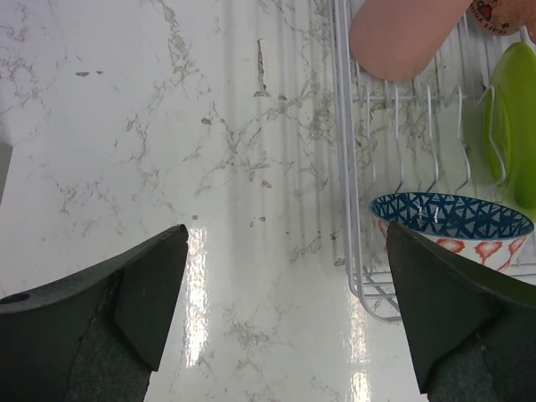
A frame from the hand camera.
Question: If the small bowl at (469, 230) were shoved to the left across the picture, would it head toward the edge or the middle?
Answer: the middle

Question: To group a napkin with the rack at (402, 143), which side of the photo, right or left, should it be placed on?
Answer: right

